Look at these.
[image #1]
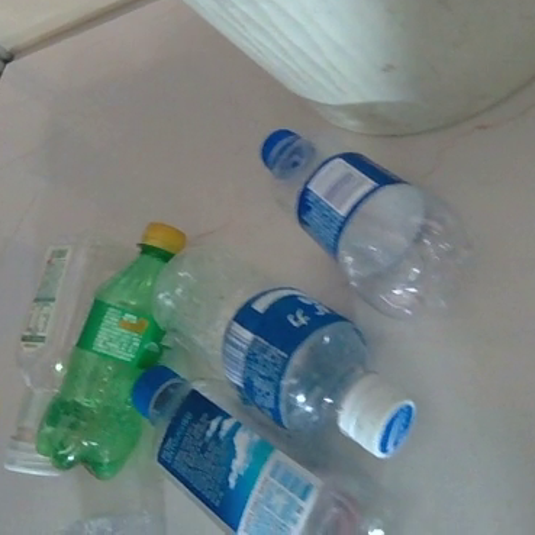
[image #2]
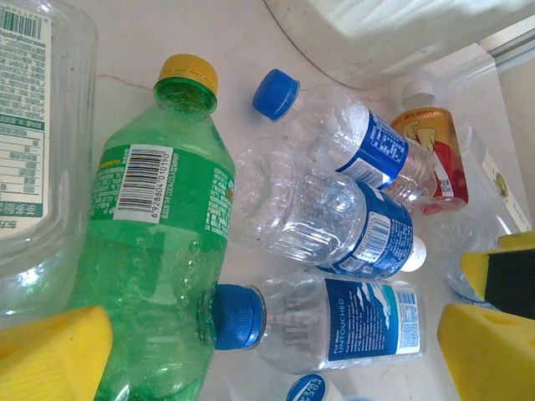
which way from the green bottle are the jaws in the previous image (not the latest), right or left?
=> right
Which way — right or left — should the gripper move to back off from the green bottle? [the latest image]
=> right
